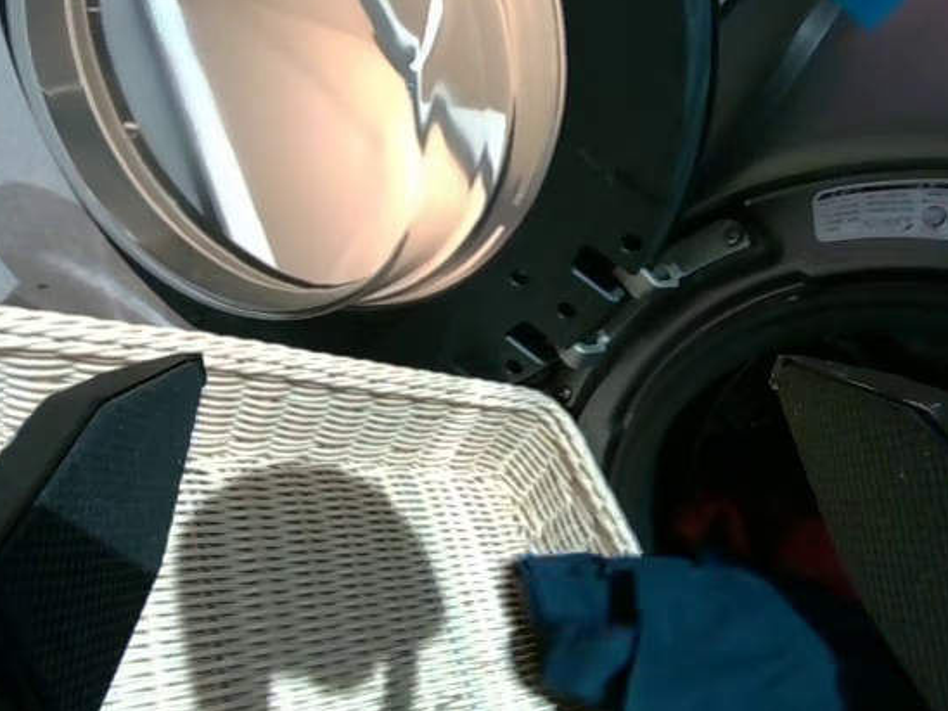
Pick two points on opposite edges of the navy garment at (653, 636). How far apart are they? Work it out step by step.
True size ≈ 13.9 cm
Edge pixels: (537, 636), (817, 636)
Apparent size = 817 - 537 = 280 px
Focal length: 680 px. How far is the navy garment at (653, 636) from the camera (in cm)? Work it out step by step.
Depth = focal length * true size / apparent size = 680 * 13.9 / 280 = 33.8 cm
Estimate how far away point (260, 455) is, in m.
0.320
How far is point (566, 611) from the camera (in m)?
0.346
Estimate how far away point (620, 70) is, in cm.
29.0
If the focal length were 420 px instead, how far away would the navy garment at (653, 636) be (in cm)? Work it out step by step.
Depth = focal length * true size / apparent size = 420 * 13.9 / 280 = 20.9 cm
